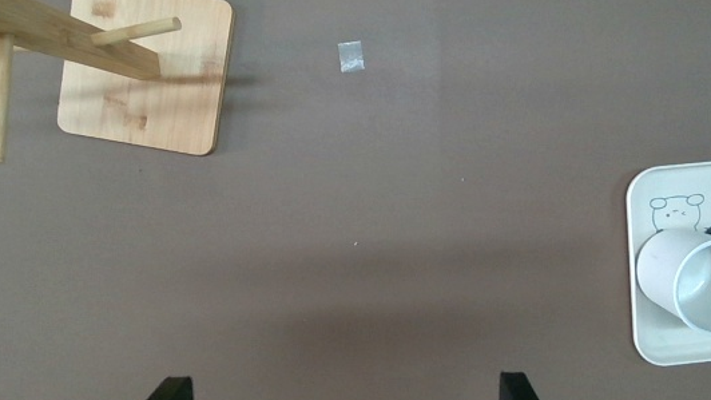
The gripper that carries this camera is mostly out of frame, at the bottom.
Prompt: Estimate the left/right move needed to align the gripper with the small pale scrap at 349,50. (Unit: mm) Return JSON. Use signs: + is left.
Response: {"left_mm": 24}

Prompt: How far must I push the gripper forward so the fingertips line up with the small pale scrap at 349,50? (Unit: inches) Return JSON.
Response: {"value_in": 15.2}

